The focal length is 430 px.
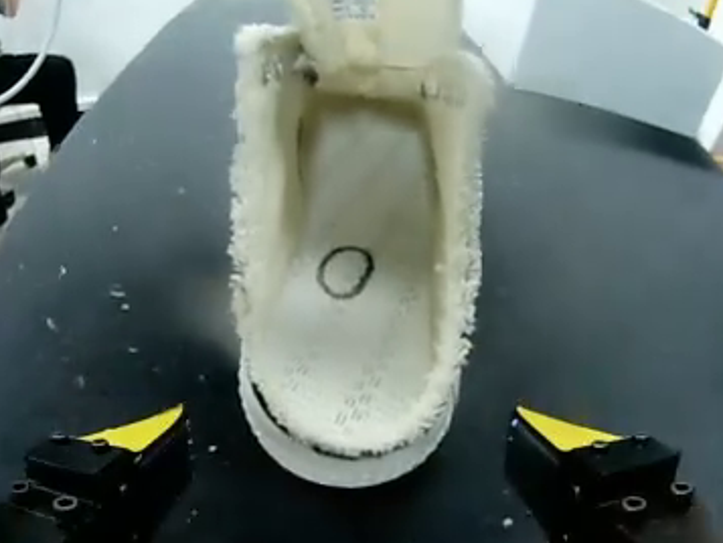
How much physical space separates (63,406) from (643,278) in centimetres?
30.6

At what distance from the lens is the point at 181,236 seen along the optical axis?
199mm

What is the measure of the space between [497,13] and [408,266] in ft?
1.220

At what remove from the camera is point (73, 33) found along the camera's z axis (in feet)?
4.201

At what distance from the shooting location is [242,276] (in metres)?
0.122

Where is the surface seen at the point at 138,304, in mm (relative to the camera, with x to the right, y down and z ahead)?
(-97, 15, 170)

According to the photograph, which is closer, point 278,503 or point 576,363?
point 278,503

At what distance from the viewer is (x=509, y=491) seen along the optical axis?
0.136 meters

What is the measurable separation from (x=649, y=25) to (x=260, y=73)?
1.389 ft

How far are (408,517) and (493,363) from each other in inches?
2.93

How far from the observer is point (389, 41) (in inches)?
7.08

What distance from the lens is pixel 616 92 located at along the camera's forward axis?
38.1cm

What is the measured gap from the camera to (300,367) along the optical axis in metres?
0.149

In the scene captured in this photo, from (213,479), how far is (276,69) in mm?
151

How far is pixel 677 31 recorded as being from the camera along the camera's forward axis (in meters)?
0.313

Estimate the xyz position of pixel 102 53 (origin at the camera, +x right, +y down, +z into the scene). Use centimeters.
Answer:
(-108.7, -91.6, 139.0)

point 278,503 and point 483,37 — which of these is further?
point 483,37

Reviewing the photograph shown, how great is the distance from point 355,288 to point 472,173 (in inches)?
2.78

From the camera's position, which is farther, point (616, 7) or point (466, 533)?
point (616, 7)

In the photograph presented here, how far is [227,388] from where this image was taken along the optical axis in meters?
0.152

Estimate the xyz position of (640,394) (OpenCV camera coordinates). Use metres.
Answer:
(0.134, 0.059, 0.167)

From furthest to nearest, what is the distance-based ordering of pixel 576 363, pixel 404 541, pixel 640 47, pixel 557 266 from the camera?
1. pixel 640 47
2. pixel 557 266
3. pixel 576 363
4. pixel 404 541

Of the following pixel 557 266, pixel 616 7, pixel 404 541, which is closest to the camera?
pixel 404 541
